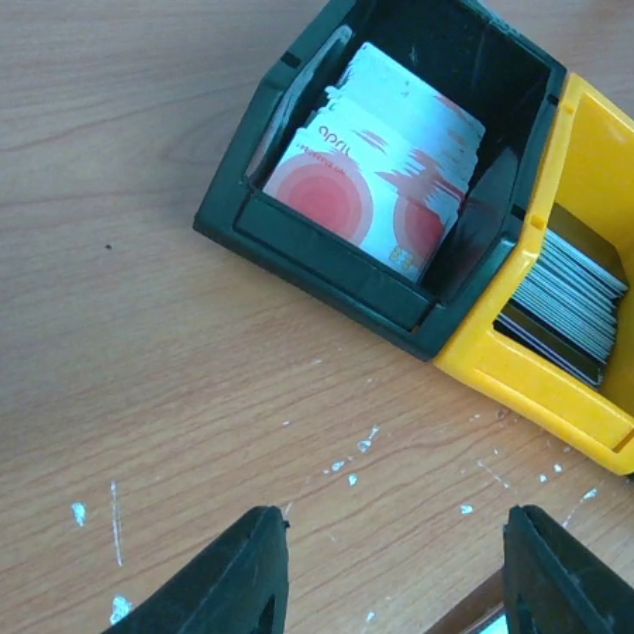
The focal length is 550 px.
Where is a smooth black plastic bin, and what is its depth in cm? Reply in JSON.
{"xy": [451, 42], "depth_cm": 30.0}
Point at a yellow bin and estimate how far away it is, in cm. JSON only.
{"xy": [607, 172], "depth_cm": 34.3}
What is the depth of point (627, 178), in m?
0.343
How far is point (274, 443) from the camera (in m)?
0.236
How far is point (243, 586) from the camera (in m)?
0.074
